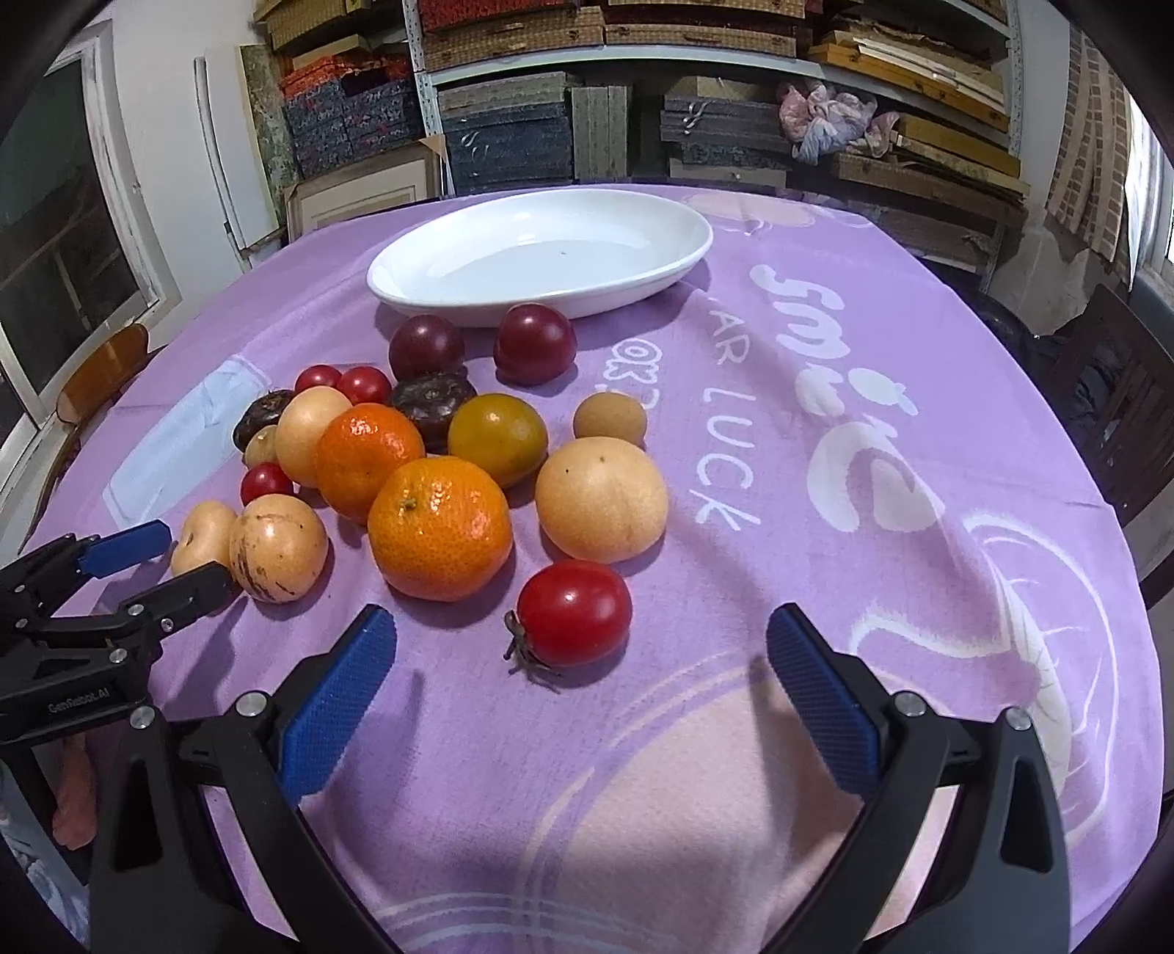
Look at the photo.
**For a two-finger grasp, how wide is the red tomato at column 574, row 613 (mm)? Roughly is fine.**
32

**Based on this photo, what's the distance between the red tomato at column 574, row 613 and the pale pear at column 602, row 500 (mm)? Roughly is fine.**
38

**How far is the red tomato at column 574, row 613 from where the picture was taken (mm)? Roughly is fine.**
116

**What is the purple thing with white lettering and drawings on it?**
A tablecloth

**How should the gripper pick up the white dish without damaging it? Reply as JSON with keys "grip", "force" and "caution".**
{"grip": "pinch the rim with one finger inside and one outside", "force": "firm but gentle", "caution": "keep it level and set it down softly, since it may chip or break"}

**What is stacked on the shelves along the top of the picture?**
Mostly boxes and cases

